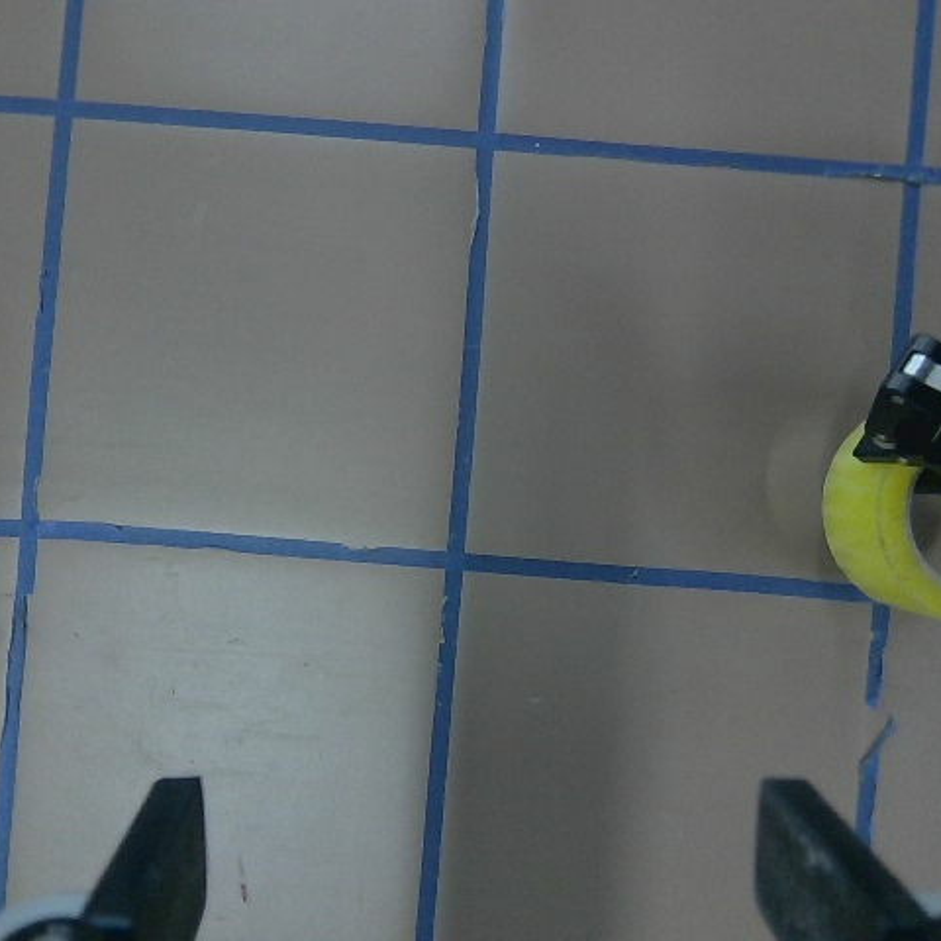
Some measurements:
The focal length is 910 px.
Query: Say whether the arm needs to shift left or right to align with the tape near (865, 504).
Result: right
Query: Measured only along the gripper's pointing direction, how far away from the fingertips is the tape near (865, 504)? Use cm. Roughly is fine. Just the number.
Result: 29
